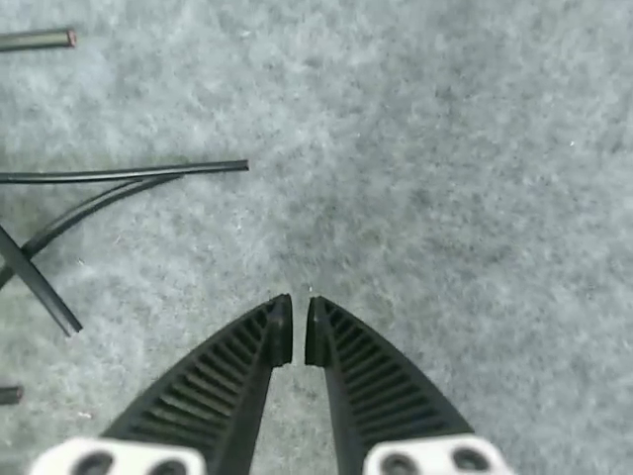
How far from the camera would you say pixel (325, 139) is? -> Somewhere near 14.6 cm.
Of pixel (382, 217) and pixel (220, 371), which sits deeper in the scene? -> That would be pixel (382, 217).
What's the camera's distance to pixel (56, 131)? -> It's roughly 14.5 cm from the lens.
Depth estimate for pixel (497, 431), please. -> 14.7 cm from the camera.
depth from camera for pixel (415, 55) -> Close to 14.6 cm.
